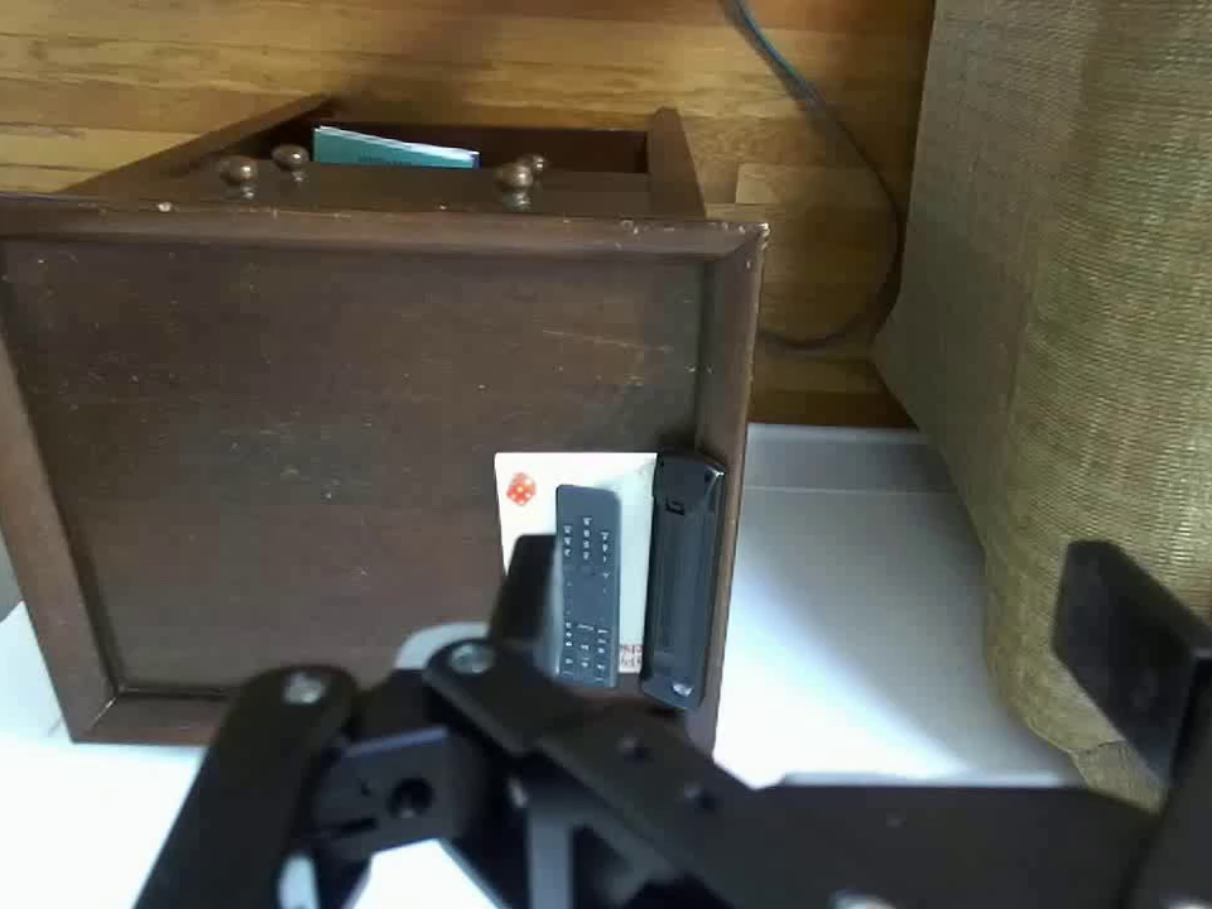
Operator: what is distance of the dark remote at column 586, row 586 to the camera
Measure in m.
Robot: It's about 0.647m away.
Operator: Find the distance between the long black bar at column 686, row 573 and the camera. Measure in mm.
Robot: It's roughly 631mm from the lens.
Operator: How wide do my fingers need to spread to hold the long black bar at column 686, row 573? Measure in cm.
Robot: Somewhere near 4.7cm.
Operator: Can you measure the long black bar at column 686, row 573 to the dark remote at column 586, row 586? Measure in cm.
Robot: Estimated: 7.1cm.
